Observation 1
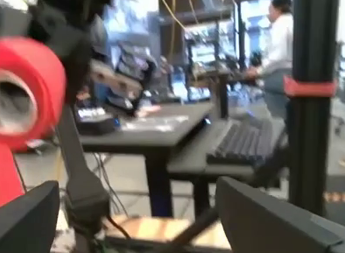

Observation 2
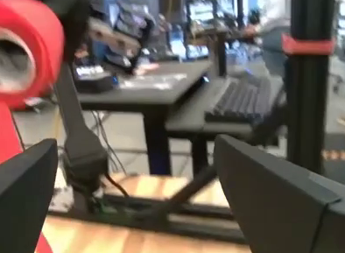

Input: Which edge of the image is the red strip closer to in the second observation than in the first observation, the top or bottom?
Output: top
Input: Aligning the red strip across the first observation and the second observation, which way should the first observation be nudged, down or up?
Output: up
